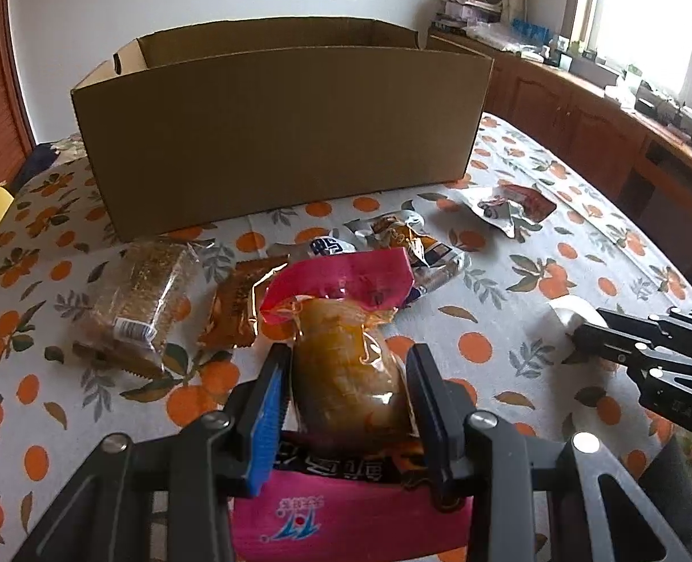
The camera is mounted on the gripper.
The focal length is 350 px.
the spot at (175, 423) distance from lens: 14.6 centimetres
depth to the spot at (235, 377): 16.8 centimetres
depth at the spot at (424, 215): 27.1 centimetres
